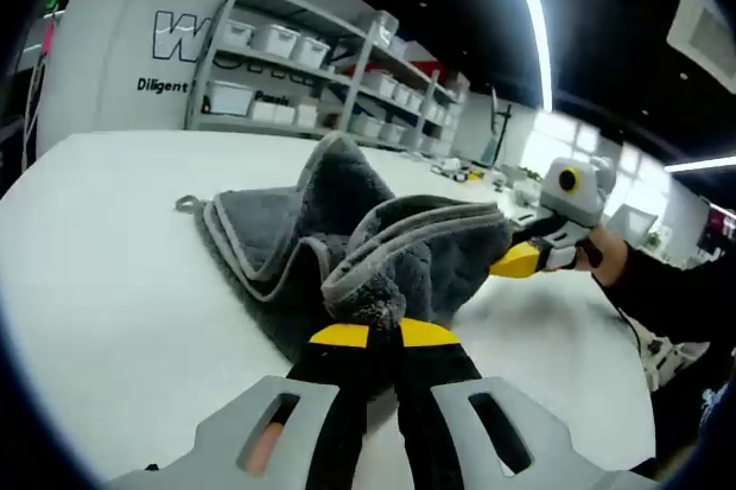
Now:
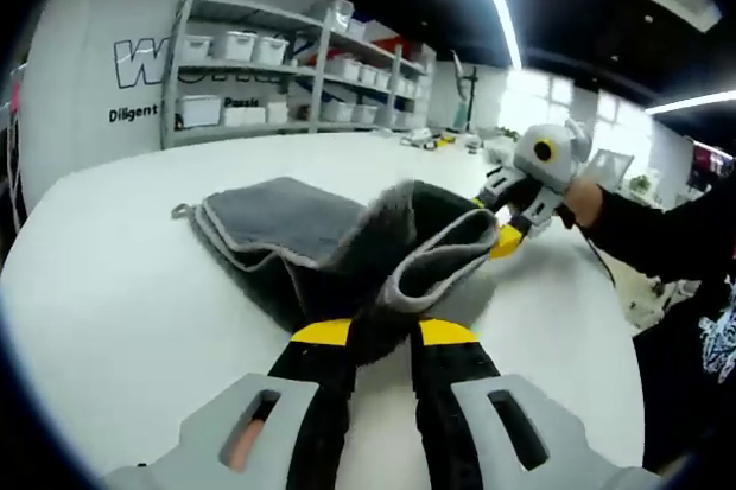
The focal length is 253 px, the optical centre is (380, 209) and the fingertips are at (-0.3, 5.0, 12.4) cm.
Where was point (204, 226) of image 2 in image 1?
[212, 226]
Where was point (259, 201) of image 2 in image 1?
[277, 208]
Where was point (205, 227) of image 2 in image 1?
[213, 228]
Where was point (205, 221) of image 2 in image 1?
[214, 222]
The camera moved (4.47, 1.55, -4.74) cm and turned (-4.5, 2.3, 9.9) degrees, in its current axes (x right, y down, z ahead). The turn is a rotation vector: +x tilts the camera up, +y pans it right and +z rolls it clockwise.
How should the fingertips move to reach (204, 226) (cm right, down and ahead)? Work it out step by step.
In image 1: (212, 226)
Lens distortion: too large to triangulate
Depth ~ 22.7 cm
Right of the camera ~ -19.3 cm
Down from the camera ~ 1.9 cm
Offset = (right, down, depth) - fingertips = (-19.3, 1.9, 22.7) - (-0.3, 5.0, 12.4) = (-19.0, -3.1, 10.3) cm
Between the fingers? no
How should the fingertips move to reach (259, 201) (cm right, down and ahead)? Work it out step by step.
In image 1: (277, 208)
Lens distortion: too large to triangulate
Depth ~ 29.0 cm
Right of the camera ~ -15.2 cm
Down from the camera ~ -1.0 cm
Offset = (right, down, depth) - fingertips = (-15.2, -1.0, 29.0) - (-0.3, 5.0, 12.4) = (-14.9, -6.0, 16.6) cm
Between the fingers? no
